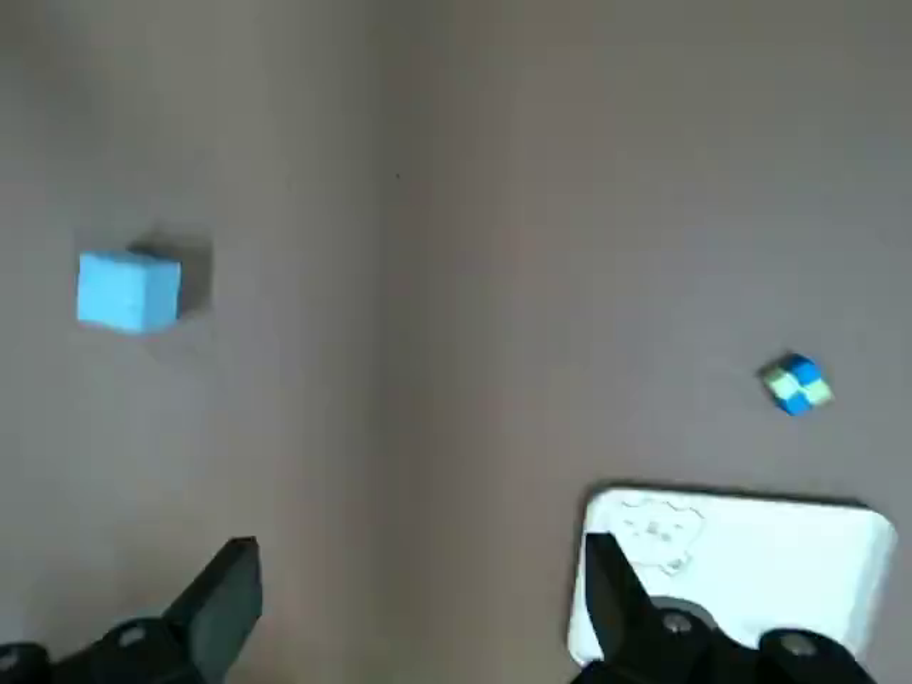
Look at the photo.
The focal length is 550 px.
The blue block located at 128,291 relative to the end effector axis, up/down, as seen from the wrist camera?
1. down 0.063 meters
2. up 0.063 meters

2

How far past the fingertips, in the pointing direction, is the blue block located at 128,291?
1. 0.191 meters
2. 0.320 meters

2

In the left-right direction, how far is the blue block located at 128,291 from the fingers?
1. left 0.273 meters
2. right 0.273 meters

1

